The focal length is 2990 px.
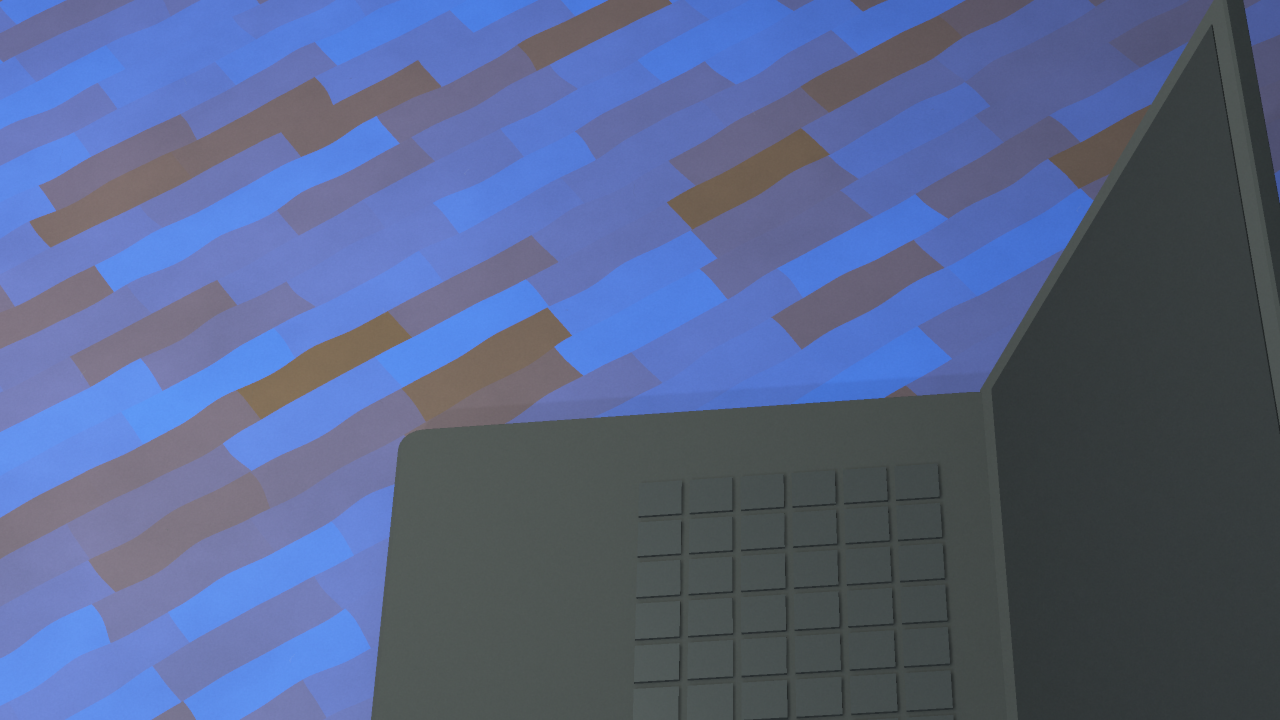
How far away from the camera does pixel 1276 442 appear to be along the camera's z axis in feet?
2.820

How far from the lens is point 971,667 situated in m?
1.038

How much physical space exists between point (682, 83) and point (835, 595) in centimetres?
30.1

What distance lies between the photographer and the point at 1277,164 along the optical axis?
120.4 centimetres

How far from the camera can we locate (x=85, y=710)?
1090 millimetres

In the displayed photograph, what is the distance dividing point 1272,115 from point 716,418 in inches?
10.87

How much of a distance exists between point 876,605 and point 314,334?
278 millimetres

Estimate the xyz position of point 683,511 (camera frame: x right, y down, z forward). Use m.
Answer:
(0.016, 0.056, 1.103)

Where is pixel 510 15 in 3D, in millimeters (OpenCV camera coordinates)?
(-58, -153, 1327)

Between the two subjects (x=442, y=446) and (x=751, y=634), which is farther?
(x=442, y=446)

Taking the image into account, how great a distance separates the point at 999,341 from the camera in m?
1.157

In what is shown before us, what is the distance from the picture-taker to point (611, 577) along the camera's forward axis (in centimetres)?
108.6

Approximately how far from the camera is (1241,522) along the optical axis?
0.871m

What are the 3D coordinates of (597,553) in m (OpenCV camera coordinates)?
(-0.016, 0.071, 1.094)

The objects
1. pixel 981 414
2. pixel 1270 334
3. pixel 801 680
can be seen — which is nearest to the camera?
pixel 1270 334

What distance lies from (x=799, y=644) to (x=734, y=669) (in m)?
0.025

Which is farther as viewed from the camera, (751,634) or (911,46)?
(911,46)

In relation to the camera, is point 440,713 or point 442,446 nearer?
point 440,713

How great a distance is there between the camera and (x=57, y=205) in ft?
4.195

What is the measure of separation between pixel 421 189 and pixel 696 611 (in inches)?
10.72

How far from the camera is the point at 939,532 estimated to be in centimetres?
108.0

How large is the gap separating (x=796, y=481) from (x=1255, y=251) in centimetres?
24.9

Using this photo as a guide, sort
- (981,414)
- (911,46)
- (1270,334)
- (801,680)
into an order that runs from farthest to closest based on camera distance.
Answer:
1. (911,46)
2. (981,414)
3. (801,680)
4. (1270,334)
